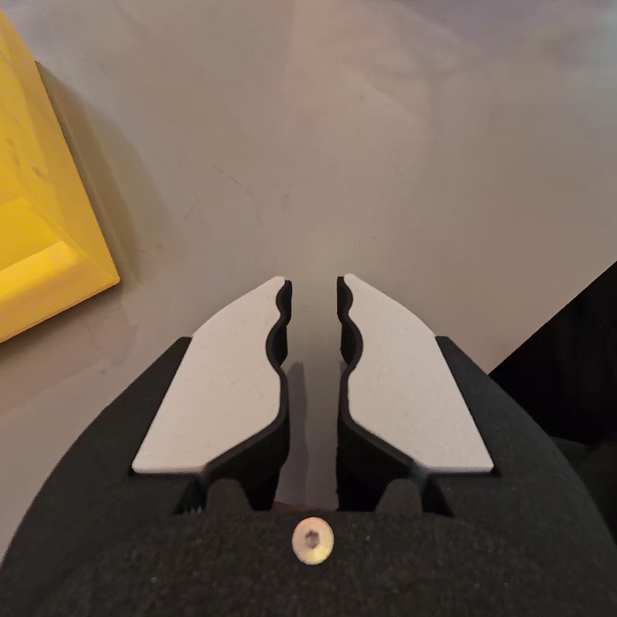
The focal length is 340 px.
**which one closer to camera, the point at 404,316 or the point at 58,477?**
the point at 58,477

**the depth at the point at 344,25?**
28.3 centimeters

**If I'm looking through this camera, how far away is the point at 508,255?**
19.0 centimeters

**What is the distance between the camera and the point at 242,10?**
30.4 centimeters

**distance camera the point at 323,210**
21.5 centimeters

**What's the z-distance of the point at 57,317 from the camera?**
20.3 centimeters

**Give an estimate of the distance between the point at 508,255 and the point at 57,317.**
26.4 centimeters

